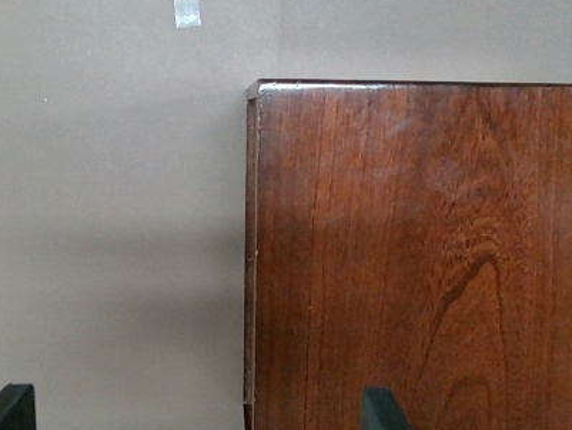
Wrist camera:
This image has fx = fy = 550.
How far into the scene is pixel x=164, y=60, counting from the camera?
21 in
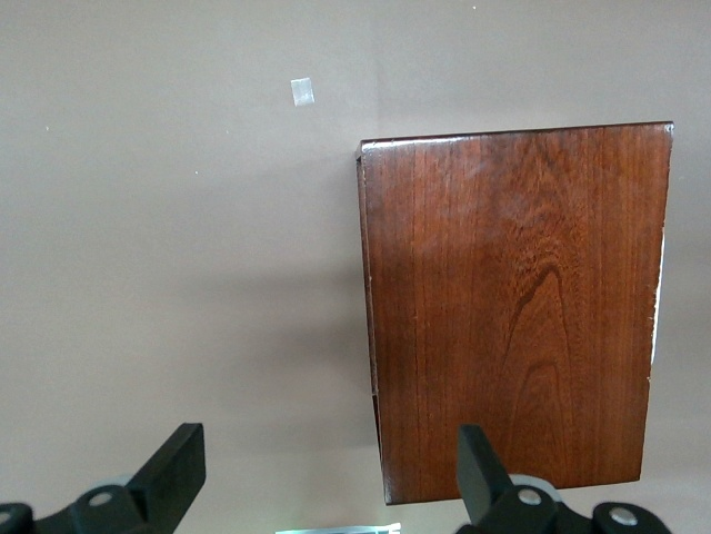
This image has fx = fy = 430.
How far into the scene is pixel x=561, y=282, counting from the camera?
15 in
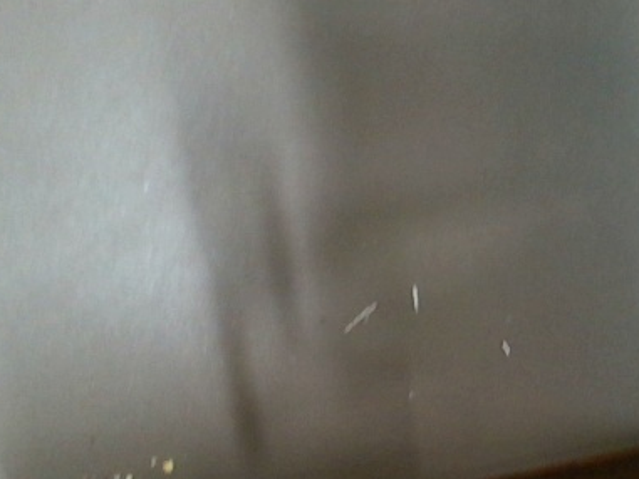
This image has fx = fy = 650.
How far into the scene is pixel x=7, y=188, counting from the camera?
10 in
